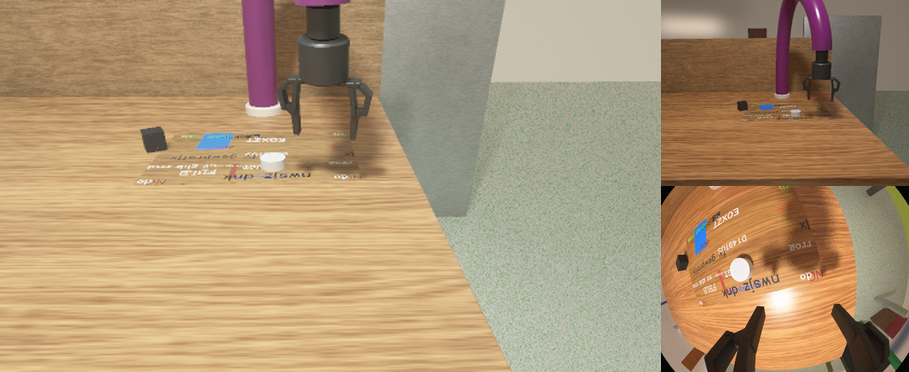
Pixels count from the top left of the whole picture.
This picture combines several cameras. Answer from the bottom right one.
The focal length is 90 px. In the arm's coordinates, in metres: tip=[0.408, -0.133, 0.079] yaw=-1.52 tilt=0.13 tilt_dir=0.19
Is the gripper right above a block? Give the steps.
Block: at (685, 262)
Where the gripper would land: (794, 289)
Offset right in the picture ≈ -0.328 m
Offset up in the picture ≈ 0.074 m
Picture right, in the arm's axes = (cos(yaw), sin(yaw)) = (cos(-1.52), sin(-1.52)) = (0.051, -0.999)
Picture up, in the arm's axes = (-sin(yaw), cos(yaw)) = (0.999, 0.051)
Move = offset right * picture right + offset up * picture up = -0.328 * (0.051, -0.999) + 0.074 * (0.999, 0.051) = (0.057, 0.331) m
Goal = tip + move = (0.408, -0.133) + (0.057, 0.331) = (0.465, 0.198) m
Length of the move = sqrt(0.057^2 + 0.331^2) = 0.336 m
Lined up (within 0.02 m)? 0.336 >= 0.02, so no
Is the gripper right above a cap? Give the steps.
Cap: at (741, 269)
Where the gripper would land: (794, 289)
Offset right in the picture ≈ -0.096 m
Offset up in the picture ≈ 0.042 m
Picture right, in the arm's axes = (cos(yaw), sin(yaw)) = (cos(-1.52), sin(-1.52)) = (0.051, -0.999)
Picture up, in the arm's axes = (-sin(yaw), cos(yaw)) = (0.999, 0.051)
Move = offset right * picture right + offset up * picture up = -0.096 * (0.051, -0.999) + 0.042 * (0.999, 0.051) = (0.037, 0.098) m
Goal = tip + move = (0.408, -0.133) + (0.037, 0.098) = (0.445, -0.035) m
Length of the move = sqrt(0.037^2 + 0.098^2) = 0.105 m
Lined up (within 0.02 m)? 0.105 >= 0.02, so no
